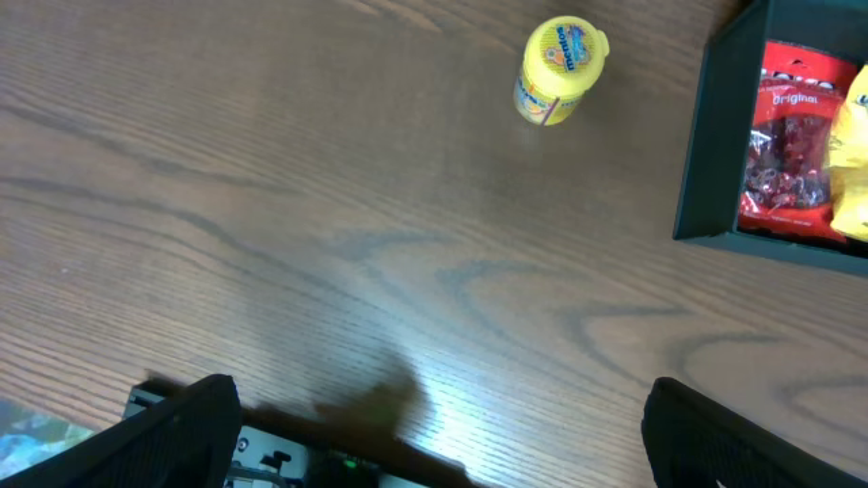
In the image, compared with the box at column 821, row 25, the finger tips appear lower.
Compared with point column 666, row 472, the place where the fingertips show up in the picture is higher.
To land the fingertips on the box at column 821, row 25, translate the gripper 11.3in to the right, 3.0in up and 11.7in forward.
